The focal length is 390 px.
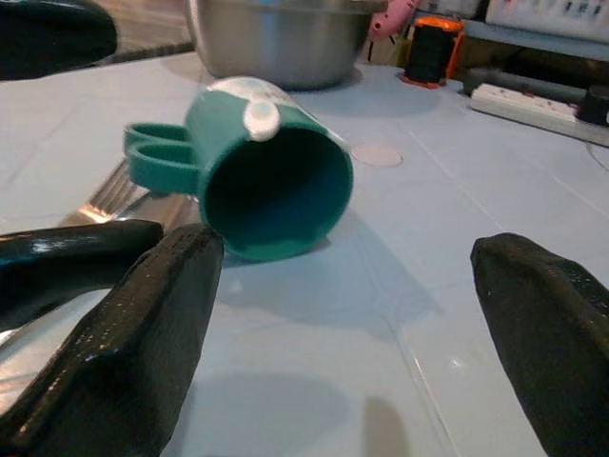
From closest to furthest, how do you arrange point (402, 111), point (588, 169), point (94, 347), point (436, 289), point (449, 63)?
point (94, 347)
point (436, 289)
point (588, 169)
point (402, 111)
point (449, 63)

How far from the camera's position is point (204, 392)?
0.497ft

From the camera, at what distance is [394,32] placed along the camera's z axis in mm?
612

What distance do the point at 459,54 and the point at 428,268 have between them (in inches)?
17.76

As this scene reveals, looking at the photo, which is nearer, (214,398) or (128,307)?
(128,307)

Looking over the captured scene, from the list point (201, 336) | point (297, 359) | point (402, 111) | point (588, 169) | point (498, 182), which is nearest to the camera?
point (201, 336)

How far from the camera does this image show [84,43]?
126mm

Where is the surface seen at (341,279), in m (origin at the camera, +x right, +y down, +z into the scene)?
(0.021, 0.031, 0.213)

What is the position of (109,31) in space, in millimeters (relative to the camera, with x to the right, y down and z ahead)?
(-65, -64, 130)

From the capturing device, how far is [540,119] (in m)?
0.46

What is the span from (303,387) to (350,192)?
10.1 centimetres

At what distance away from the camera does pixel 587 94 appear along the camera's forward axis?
1.406ft

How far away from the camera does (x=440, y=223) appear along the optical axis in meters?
0.27

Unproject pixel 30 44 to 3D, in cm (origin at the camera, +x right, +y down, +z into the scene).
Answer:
(-8.3, -5.5, 11.9)

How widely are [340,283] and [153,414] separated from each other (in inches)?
6.02

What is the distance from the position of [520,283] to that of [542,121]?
46.6cm

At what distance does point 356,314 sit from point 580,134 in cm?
41.1

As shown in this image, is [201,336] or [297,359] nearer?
[201,336]

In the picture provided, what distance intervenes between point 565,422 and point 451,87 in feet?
1.96

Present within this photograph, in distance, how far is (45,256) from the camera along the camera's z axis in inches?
3.59

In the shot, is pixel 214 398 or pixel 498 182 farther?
pixel 498 182

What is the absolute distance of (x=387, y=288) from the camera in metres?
0.21

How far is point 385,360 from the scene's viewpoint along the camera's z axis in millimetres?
173
